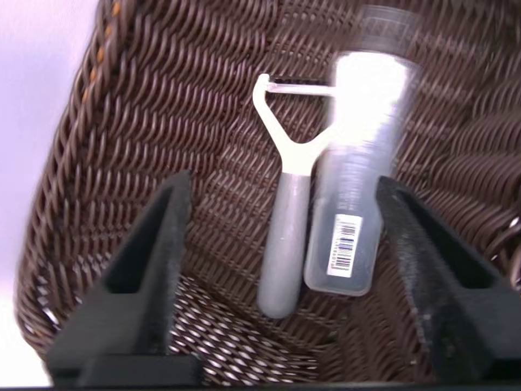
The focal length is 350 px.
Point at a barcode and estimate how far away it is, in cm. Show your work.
Location: (345, 238)
Endpoints: (339, 276), (349, 215)
Size in the image = √((349 - 339)² + (276 - 215)²) = 62 px
Physical size ≈ 3.3 cm
Distance from the camera = focal length × physical size / size in the image = 350 × 3.3 / 62 = 18.6 cm
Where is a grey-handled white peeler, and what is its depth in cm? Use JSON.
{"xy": [285, 218], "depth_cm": 20.0}
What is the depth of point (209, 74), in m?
0.202
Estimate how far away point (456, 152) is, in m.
0.169
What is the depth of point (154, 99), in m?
0.185
